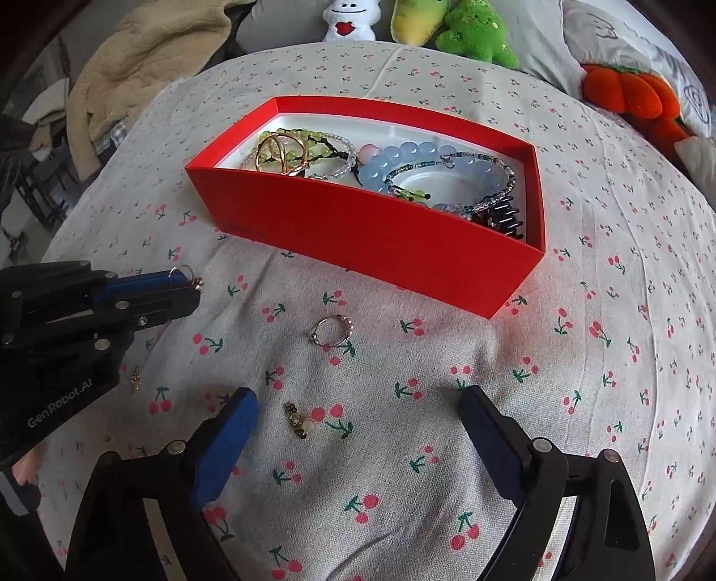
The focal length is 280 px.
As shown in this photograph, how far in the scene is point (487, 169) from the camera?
121mm

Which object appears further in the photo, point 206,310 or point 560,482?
point 206,310

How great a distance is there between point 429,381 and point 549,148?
27.7cm

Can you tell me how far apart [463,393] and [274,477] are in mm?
87

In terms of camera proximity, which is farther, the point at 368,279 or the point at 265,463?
the point at 368,279

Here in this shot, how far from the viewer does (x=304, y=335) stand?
129mm

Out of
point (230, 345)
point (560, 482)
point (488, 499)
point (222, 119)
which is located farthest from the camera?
point (222, 119)

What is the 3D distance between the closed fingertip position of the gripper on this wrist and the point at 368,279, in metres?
0.056

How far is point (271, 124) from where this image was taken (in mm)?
152

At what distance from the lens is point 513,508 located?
83mm

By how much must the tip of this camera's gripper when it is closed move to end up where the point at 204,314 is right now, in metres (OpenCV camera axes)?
(-0.087, -0.036, 0.006)

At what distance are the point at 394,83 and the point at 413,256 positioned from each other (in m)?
0.285

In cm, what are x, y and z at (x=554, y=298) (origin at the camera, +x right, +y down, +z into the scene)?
(11.0, -0.9, 12.8)

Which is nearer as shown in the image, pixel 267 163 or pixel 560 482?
pixel 560 482

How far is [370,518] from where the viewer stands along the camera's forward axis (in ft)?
0.297

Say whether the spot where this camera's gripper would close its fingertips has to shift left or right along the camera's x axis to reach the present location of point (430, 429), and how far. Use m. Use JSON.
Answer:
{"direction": "right", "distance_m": 0.028}

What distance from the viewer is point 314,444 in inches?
4.18

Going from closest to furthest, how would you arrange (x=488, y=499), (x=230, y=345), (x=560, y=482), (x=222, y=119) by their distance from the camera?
(x=560, y=482) < (x=488, y=499) < (x=230, y=345) < (x=222, y=119)

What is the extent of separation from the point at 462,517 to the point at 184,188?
284 mm

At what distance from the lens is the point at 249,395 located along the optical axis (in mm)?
100

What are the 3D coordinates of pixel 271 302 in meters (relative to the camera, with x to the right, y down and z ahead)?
(-0.045, -0.006, 0.138)

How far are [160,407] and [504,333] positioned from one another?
0.587ft

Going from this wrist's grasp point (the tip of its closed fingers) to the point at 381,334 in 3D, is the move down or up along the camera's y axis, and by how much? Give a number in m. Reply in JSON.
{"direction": "up", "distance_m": 0.027}

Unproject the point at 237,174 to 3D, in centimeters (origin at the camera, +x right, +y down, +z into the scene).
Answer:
(-5.7, -6.5, 10.7)

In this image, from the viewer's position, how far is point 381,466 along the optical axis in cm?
10.1

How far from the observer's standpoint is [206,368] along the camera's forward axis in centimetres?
12.2

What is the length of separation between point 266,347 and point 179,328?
5.7 centimetres
